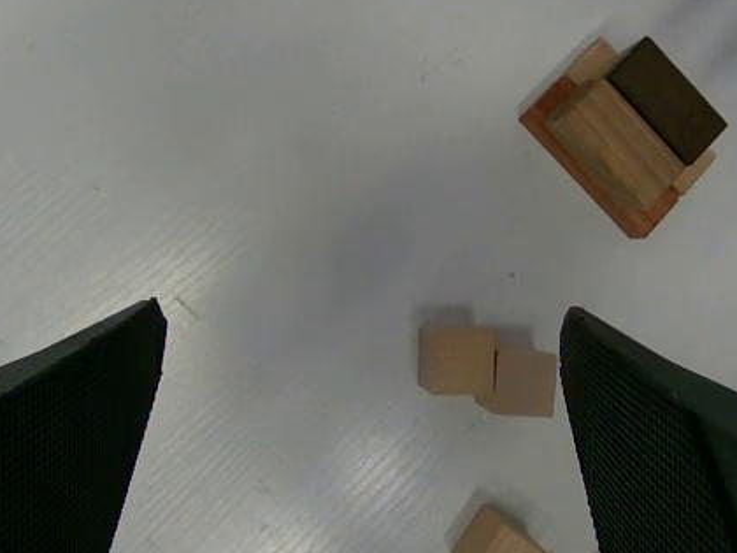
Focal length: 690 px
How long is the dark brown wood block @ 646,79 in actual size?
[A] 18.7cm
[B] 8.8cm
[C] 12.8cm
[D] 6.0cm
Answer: [D]
